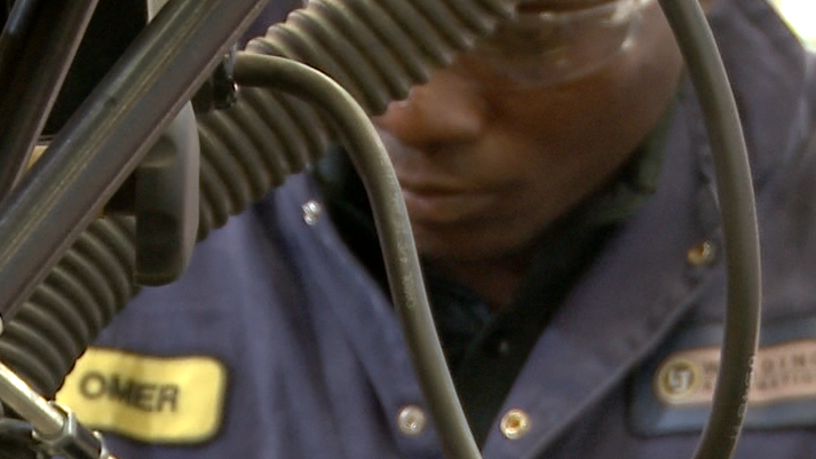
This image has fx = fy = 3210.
1. How far from the safety glasses seen at <575, 32> is the yellow name badge seen at <148, 395>? Give it in feet. Number only.
1.0
2. Work out how far the yellow name badge is from the camera's viewpoint. Give it in feet. Number only.
5.5
3. Range to the spot at <651, 167>? Give it in feet. Number only.
5.2
4. From the camera, how far is the spot at <618, 313>? Give it in feet. Number only.
5.2
5. What distance is the safety glasses seen at <575, 32> from the camera at? Give it in feet. Number only.
4.9
6. Tell me the distance from the camera to the spot at <563, 275>. Give it in feet. Number only.
5.3
7. Estimate how far from the lens the spot at <612, 403> is. Give it in feet. Number only.
5.2
